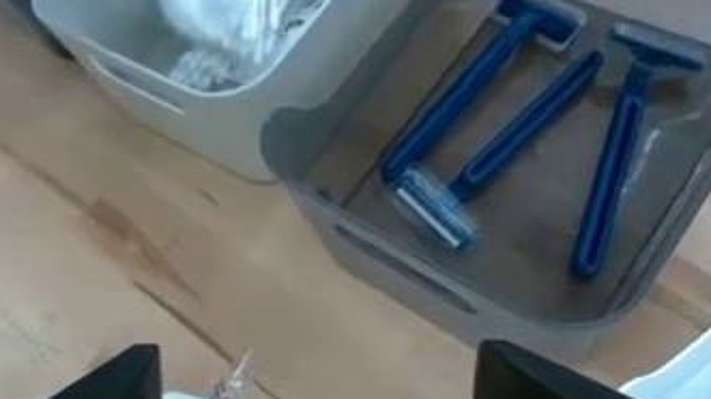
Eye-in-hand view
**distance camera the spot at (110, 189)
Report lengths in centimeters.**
35.6 centimeters, roughly.

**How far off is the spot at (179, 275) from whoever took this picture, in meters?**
0.323 meters, roughly.

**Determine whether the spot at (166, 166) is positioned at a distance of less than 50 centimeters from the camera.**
Yes

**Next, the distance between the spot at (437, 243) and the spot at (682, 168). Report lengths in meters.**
Around 0.106 meters.

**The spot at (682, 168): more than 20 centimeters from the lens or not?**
Yes

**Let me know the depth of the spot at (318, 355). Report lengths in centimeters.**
Maybe 29.6 centimeters.

